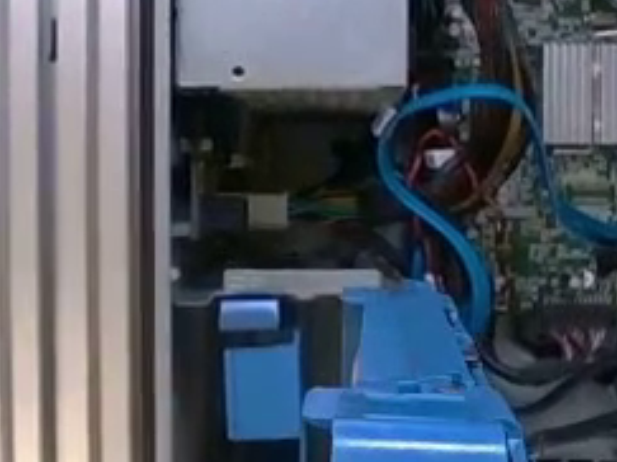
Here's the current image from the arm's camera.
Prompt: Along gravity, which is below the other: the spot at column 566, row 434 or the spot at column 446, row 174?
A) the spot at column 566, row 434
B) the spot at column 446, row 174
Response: A) the spot at column 566, row 434

